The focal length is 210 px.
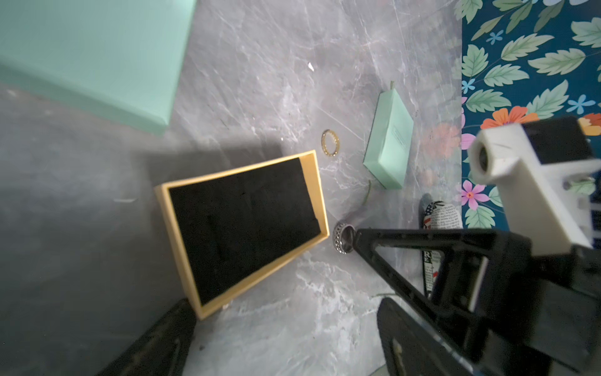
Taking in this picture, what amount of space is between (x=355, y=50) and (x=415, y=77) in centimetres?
14.7

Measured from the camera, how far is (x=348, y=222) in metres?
0.179

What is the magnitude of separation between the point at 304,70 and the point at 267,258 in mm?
123

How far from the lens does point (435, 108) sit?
1.122 ft

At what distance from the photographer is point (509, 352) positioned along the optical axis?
9.5 centimetres

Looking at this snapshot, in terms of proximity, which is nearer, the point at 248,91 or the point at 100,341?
the point at 100,341

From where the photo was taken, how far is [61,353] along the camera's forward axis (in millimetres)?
72

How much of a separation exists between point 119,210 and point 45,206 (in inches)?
0.77

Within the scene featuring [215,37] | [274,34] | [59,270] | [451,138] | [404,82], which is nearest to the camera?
[59,270]

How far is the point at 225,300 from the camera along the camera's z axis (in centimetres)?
8.9

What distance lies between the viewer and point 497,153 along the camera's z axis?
13.2 centimetres

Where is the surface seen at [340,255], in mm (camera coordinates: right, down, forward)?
(41, 50, 171)

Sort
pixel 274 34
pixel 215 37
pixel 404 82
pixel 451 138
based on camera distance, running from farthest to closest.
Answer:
pixel 451 138 → pixel 404 82 → pixel 274 34 → pixel 215 37

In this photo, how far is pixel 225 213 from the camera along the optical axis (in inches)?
3.63

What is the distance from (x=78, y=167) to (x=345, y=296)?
17.9 centimetres

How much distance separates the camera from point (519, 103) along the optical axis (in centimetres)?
43.9

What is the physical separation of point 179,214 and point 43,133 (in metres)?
0.050

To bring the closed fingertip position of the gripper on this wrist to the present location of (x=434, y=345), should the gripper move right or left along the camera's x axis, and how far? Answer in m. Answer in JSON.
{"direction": "right", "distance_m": 0.048}

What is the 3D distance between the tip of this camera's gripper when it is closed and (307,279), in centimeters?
5.3

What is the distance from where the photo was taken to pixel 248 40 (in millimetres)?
122

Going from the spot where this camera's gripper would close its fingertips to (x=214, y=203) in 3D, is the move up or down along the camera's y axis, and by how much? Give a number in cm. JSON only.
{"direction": "up", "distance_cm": 4.5}

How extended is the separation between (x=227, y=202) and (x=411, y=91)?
29.0cm

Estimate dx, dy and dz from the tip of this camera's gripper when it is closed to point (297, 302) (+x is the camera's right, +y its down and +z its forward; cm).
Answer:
(0.4, 2.0, 4.5)

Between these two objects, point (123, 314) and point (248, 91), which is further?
point (248, 91)

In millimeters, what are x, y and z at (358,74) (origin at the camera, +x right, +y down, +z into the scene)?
(64, -100, 197)

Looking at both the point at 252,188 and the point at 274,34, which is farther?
the point at 274,34

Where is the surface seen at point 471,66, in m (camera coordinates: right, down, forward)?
(0.429, -0.271, 0.498)
